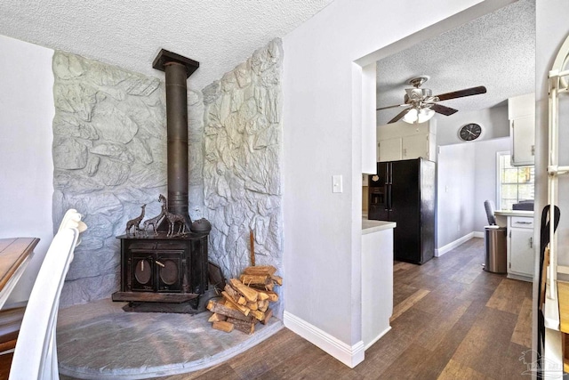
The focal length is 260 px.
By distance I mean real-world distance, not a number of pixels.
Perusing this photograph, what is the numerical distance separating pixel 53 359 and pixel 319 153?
1799mm

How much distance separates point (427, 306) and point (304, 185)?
1775mm

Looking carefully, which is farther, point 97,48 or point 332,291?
point 97,48

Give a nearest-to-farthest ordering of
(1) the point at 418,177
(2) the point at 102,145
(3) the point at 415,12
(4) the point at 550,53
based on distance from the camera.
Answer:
1. (4) the point at 550,53
2. (3) the point at 415,12
3. (2) the point at 102,145
4. (1) the point at 418,177

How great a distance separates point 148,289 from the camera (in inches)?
89.1

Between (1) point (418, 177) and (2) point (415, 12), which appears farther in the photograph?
(1) point (418, 177)

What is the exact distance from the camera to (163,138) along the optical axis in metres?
3.02

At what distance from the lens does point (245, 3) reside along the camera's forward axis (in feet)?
5.82

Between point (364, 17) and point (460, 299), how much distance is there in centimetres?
281

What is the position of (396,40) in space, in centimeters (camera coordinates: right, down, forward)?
(63, -84, 144)

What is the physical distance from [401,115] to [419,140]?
129 cm

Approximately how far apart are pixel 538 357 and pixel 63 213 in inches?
136

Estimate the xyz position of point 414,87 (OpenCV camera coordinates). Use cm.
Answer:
(154, -121, 302)

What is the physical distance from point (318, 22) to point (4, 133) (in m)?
2.74

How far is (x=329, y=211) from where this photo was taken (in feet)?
5.97

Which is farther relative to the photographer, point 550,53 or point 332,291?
point 332,291

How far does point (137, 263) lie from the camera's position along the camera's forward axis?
2268 millimetres

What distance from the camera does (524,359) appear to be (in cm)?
167

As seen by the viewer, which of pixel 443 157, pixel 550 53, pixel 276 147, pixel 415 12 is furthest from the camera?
pixel 443 157

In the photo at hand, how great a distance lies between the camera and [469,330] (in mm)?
2076

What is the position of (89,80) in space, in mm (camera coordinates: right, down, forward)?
(-1942, -1088, 2543)

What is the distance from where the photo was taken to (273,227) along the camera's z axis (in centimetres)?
223

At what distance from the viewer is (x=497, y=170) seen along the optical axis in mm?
6121
